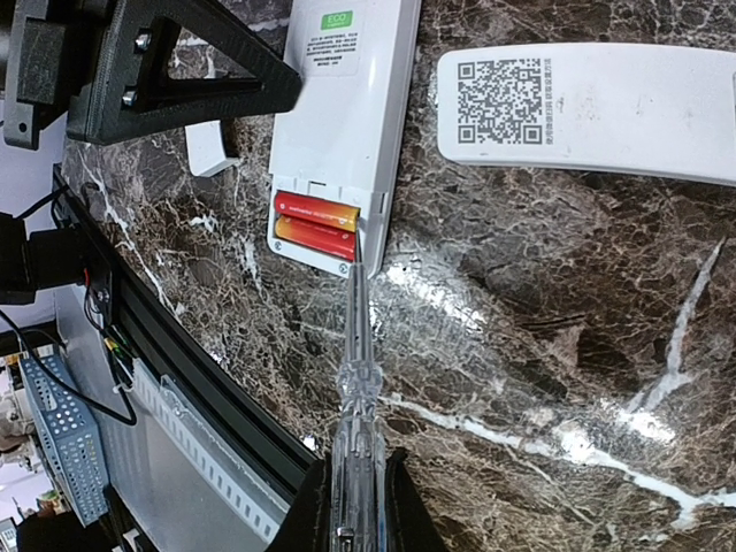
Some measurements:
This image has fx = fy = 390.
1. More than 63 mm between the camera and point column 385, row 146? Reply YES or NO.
YES
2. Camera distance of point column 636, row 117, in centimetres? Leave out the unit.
7.8
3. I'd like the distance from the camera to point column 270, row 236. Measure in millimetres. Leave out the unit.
170
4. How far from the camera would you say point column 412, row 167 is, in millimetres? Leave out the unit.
141
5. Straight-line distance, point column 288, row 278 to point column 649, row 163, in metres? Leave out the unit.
0.156
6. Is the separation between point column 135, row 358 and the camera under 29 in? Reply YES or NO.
YES
